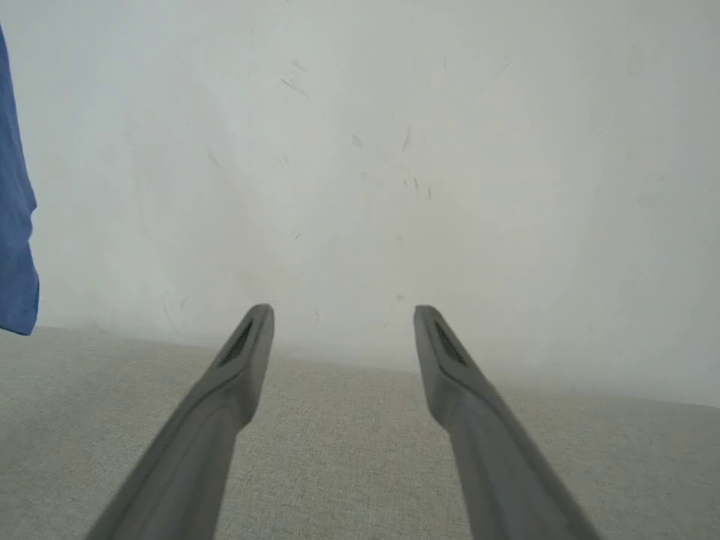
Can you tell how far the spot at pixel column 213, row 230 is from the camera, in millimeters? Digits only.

540

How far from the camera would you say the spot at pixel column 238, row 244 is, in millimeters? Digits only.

542

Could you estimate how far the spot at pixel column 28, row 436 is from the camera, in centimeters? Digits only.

29.2

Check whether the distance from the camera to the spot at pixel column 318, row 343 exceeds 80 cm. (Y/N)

N.

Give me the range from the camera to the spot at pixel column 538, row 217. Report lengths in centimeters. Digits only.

46.1

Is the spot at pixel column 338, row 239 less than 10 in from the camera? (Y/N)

N.

